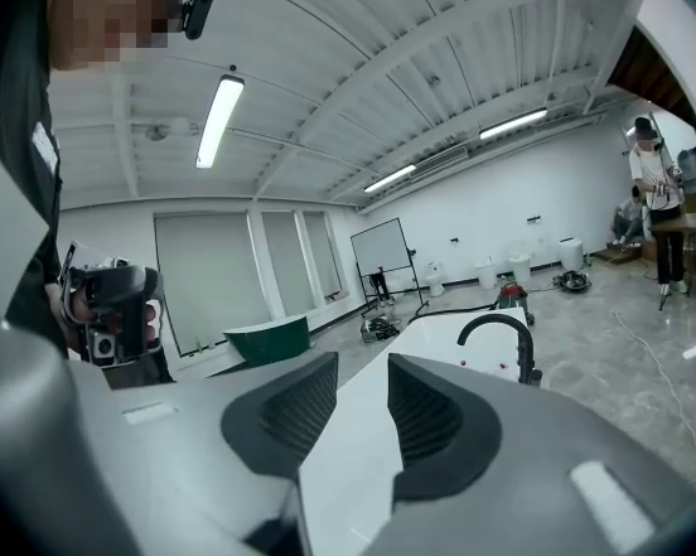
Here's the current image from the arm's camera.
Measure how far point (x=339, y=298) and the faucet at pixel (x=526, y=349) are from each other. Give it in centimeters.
433.7
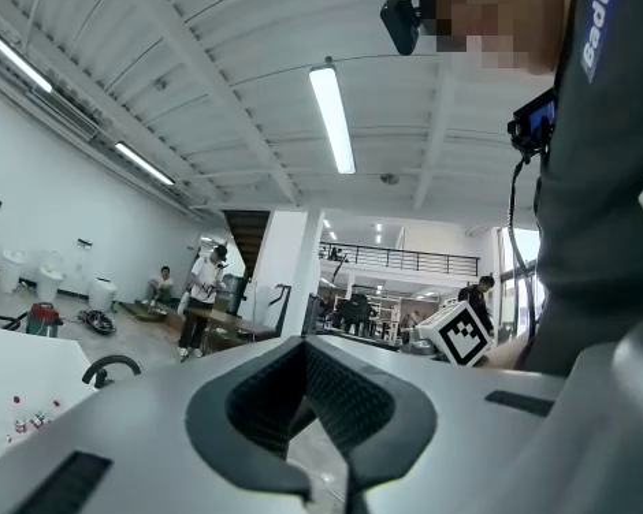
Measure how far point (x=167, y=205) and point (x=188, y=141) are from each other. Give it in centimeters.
266.2
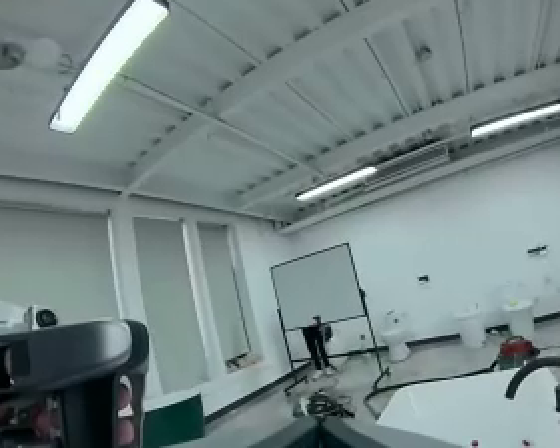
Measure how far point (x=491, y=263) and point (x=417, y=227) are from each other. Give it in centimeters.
134.9
